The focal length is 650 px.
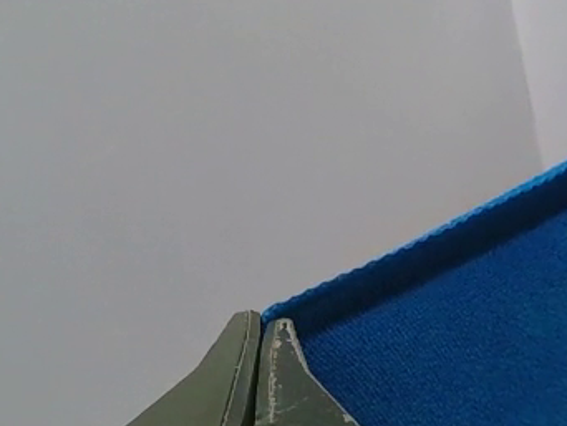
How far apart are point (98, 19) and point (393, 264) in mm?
488

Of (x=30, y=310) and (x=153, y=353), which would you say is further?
(x=153, y=353)

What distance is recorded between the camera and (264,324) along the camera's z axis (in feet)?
0.445

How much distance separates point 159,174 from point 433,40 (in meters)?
0.379

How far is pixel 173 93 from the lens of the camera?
1.965ft

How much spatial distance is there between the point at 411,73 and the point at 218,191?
0.930 ft

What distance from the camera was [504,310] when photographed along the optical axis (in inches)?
6.58

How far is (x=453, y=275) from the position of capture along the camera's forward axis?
16.2 centimetres

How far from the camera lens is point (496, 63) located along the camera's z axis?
2.693 feet

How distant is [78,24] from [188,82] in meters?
0.107

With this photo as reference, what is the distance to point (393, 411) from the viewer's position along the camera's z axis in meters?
0.155

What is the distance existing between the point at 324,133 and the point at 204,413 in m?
0.600

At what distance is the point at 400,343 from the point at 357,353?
0.039ft

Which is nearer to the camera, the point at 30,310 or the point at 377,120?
the point at 30,310

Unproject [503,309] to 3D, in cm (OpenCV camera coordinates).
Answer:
(5.7, 2.5, 16.7)

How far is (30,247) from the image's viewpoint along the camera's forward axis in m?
0.533

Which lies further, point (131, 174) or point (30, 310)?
point (131, 174)

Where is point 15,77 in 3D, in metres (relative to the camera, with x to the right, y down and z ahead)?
(-0.219, -0.111, 0.533)

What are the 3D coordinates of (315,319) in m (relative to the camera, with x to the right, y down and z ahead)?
(0.008, 0.025, 0.150)

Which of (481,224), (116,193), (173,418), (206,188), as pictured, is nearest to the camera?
(173,418)

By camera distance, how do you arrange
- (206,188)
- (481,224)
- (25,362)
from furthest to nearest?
(206,188) → (25,362) → (481,224)

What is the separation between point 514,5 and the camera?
826 mm

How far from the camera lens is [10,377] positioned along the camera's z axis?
0.525 metres
